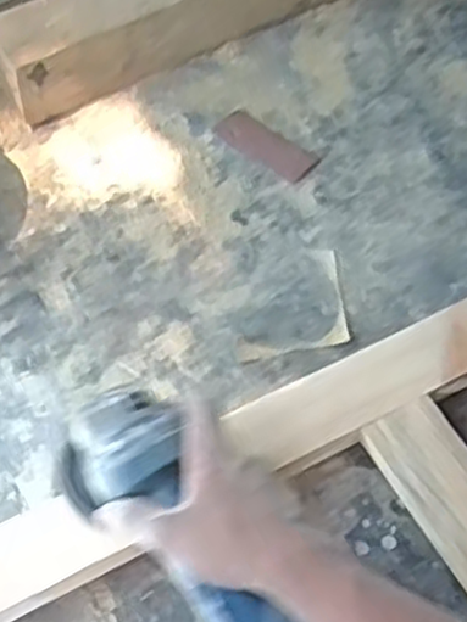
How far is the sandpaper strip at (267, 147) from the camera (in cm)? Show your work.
Edge pixels: (222, 119), (309, 173)
Real size ≈ 10.1 cm
Size in the image = √((309 - 222)² + (173 - 119)²) = 102 px
Focal length ≈ 900 px
Depth = focal length · real size / size in the image = 900 · 10.1 / 102 = 89.1 cm
